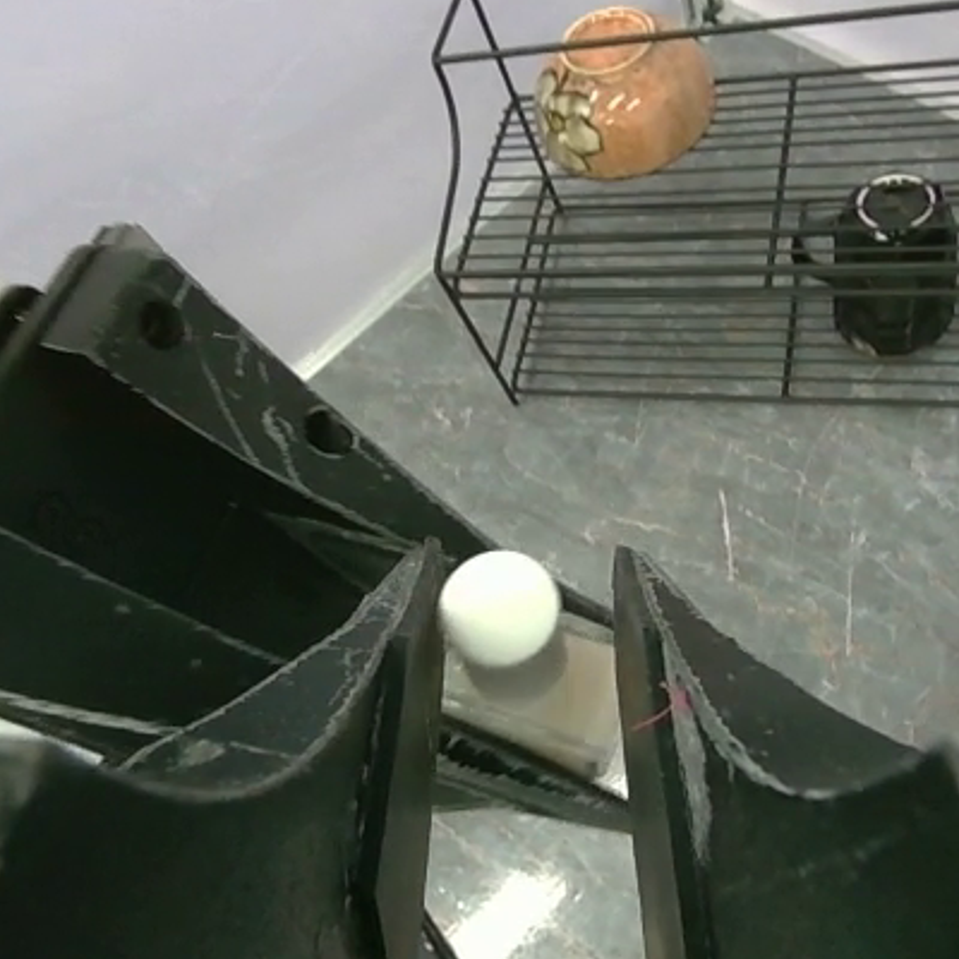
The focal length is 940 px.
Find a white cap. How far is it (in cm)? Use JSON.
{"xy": [497, 607], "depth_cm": 14.7}
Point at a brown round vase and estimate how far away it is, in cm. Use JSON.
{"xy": [622, 92], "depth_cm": 61.5}
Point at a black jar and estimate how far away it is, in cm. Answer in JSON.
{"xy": [897, 262], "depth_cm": 59.5}
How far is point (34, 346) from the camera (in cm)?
14.3
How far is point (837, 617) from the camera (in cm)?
60.7
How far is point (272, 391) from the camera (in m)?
0.159
